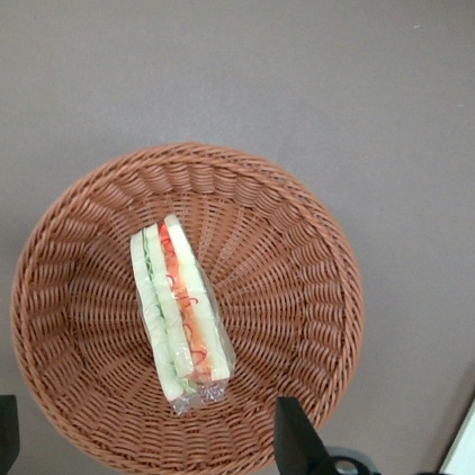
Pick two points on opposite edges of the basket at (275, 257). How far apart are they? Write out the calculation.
Actual size ≈ 29.0 cm
Edges: (48, 416), (324, 208)
Size in the image = sqrt((324 - 48)^2 + (416 - 208)^2) = 346 px
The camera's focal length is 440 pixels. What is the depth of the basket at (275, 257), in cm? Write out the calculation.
Depth = focal length * actual size / size in the image = 440 * 29.0 / 346 = 36.9 cm
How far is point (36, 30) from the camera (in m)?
0.379
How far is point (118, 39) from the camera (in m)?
0.380
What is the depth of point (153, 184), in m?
0.368
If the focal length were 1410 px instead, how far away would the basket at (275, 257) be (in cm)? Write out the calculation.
Depth = focal length * actual size / size in the image = 1410 * 29.0 / 346 = 118.2 cm
